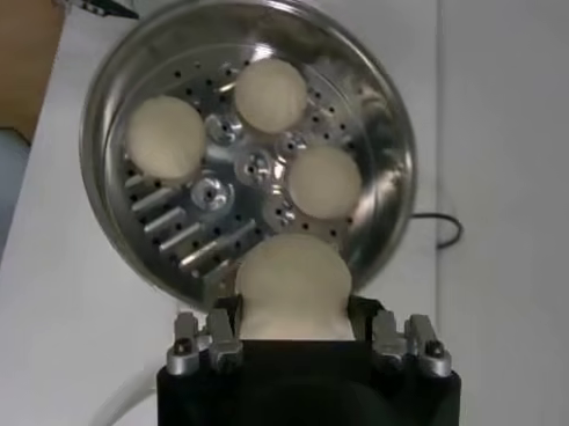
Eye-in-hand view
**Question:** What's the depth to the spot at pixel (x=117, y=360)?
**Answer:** Around 45.4 cm.

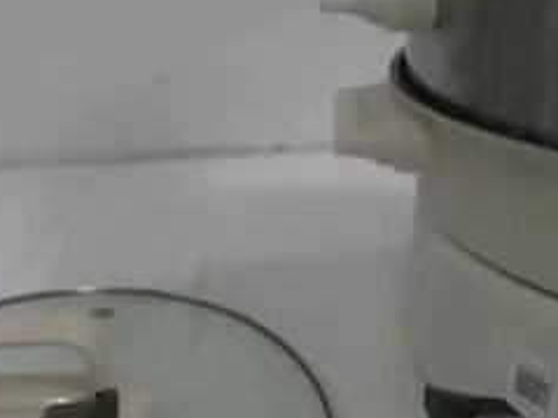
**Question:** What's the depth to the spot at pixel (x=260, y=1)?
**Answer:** Around 64.7 cm.

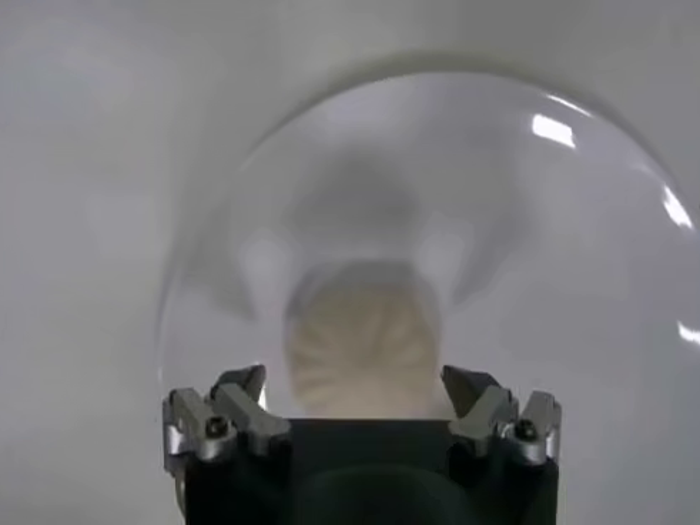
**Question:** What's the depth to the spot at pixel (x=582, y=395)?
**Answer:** Around 28.1 cm.

